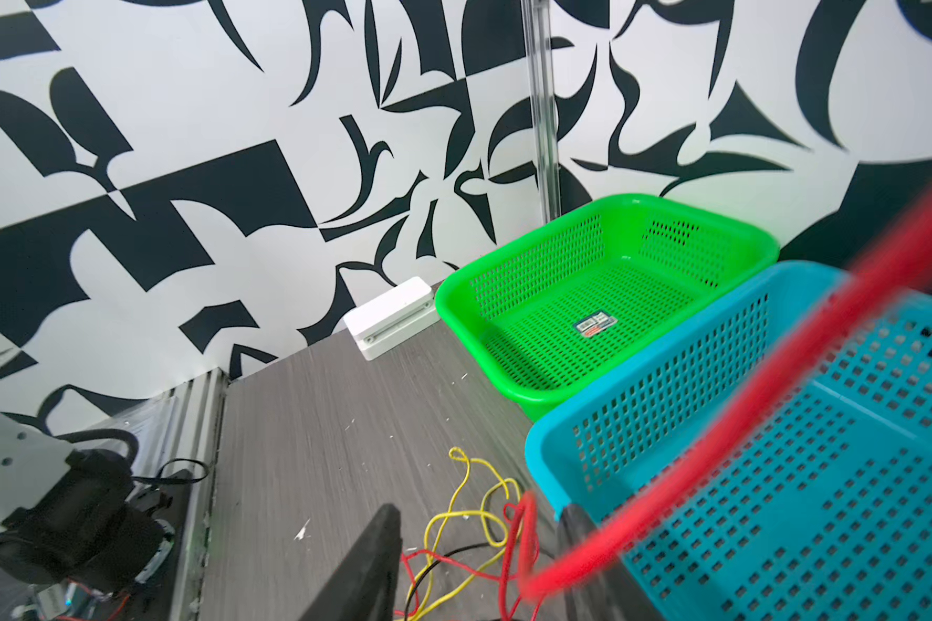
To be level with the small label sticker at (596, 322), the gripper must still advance 38 cm.
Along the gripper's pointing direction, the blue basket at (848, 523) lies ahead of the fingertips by 12 cm.
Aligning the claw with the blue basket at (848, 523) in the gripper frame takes 28 cm to the right and 17 cm down.
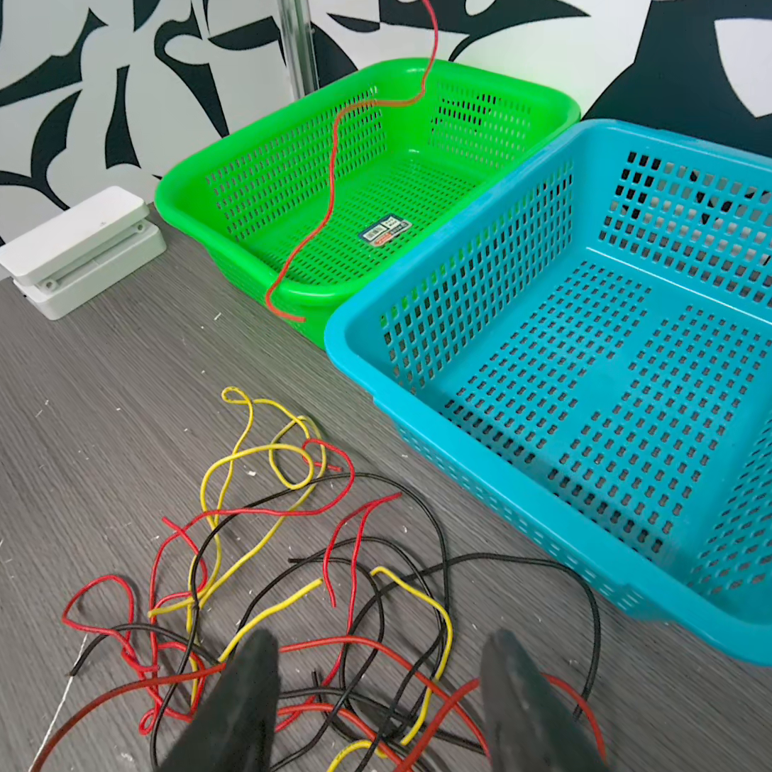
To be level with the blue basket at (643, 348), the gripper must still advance 29 cm.
